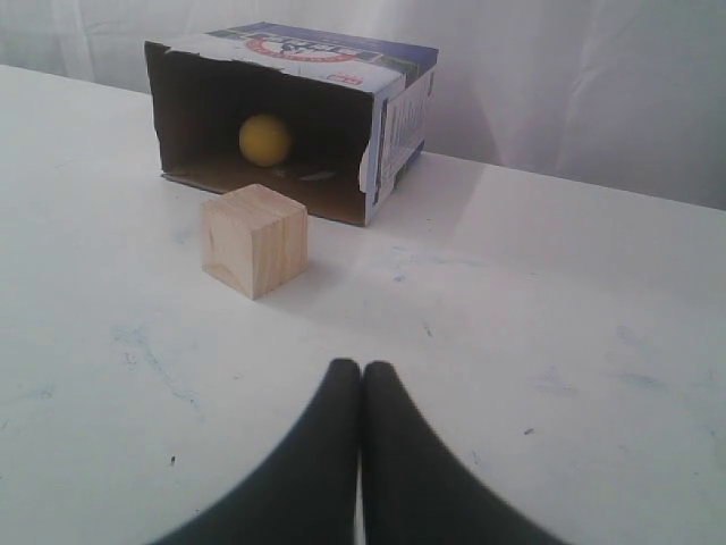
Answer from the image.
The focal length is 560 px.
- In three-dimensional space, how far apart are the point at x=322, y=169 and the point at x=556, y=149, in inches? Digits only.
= 12.8
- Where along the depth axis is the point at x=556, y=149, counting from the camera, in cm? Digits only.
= 75.2
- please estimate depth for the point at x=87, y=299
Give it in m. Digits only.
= 0.414
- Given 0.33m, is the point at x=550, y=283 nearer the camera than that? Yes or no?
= no
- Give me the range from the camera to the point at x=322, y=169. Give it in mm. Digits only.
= 650
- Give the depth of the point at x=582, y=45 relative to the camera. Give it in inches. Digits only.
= 27.0
